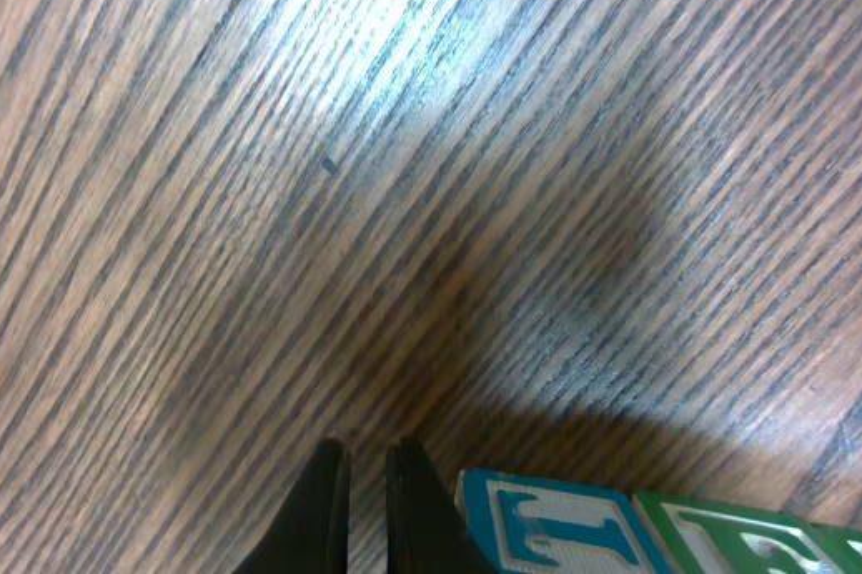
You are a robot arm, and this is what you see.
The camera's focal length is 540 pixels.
In order to align with the teal-lettered block seen at <549, 526>, should the arm translate left or right?
right

